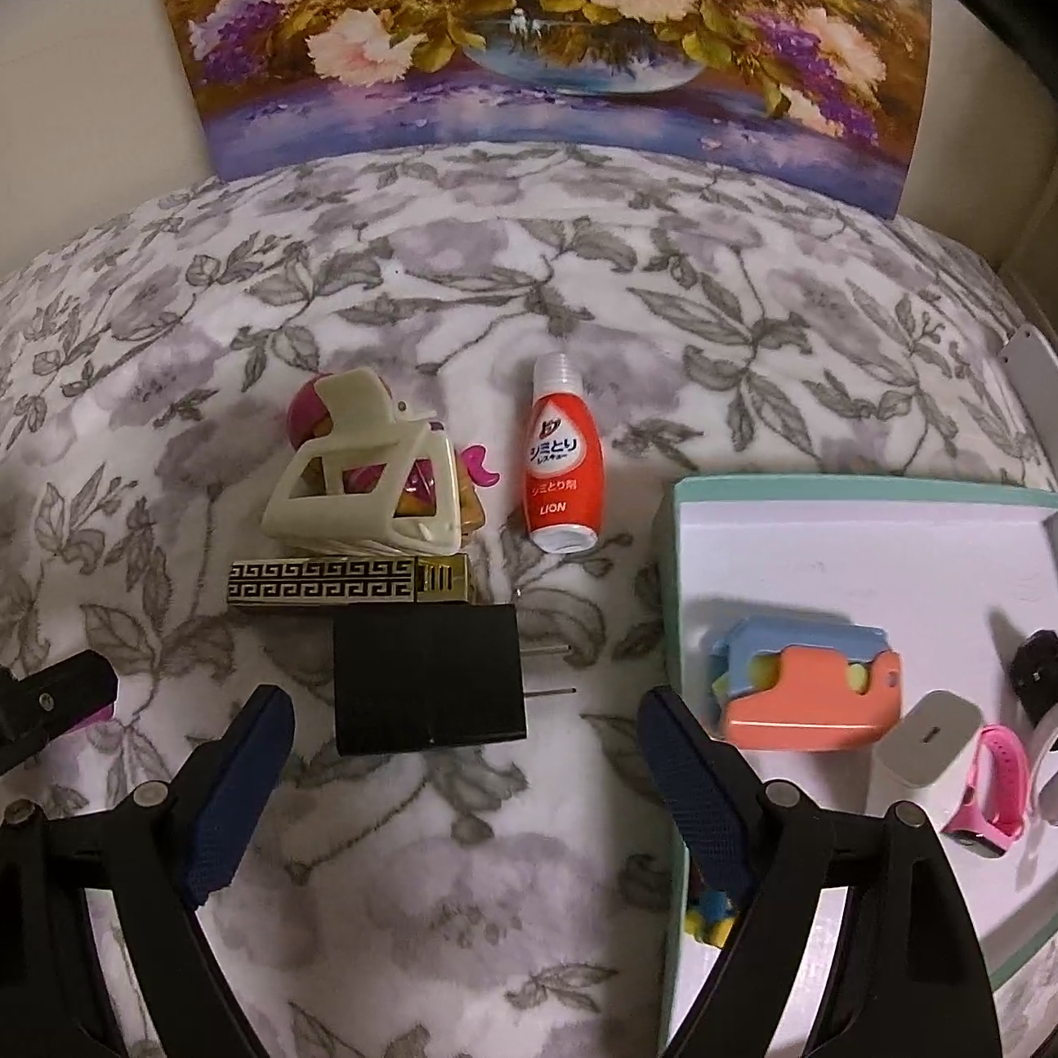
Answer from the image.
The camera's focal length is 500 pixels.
Sliding the black plug adapter over to the red-and-white bottle would move it in the image in this vertical direction: up.
To reach the horizontal middle of the picture, the gold-and-black patterned case located at (x=332, y=582) must slide right.
For the pink-and-brown toy to get to the teal-rimmed white tray located at (x=872, y=488), it must be dragged across the image to the right.
